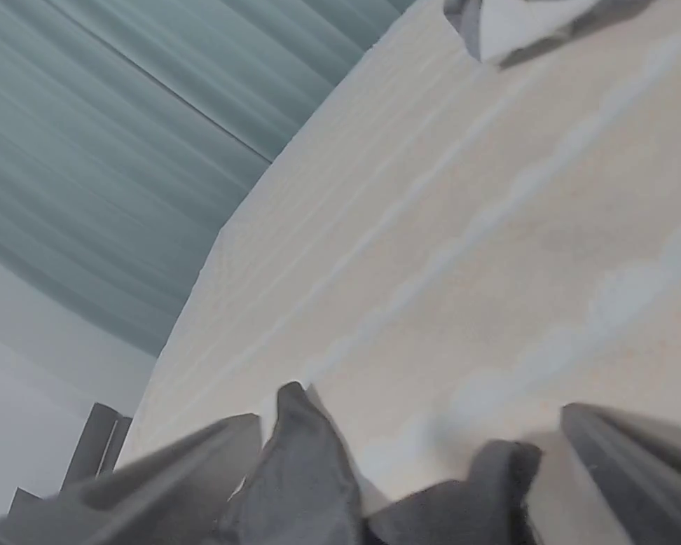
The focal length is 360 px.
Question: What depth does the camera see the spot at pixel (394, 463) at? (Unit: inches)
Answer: 5 inches.

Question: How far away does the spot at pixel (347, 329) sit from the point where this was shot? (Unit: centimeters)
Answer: 22 centimeters.

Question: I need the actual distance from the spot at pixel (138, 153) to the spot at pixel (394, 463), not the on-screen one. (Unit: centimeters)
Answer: 174 centimeters.

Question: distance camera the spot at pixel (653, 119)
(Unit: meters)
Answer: 0.10 meters.

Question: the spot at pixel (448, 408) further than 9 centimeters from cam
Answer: Yep.

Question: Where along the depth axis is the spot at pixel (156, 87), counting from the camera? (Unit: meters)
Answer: 1.30 meters.

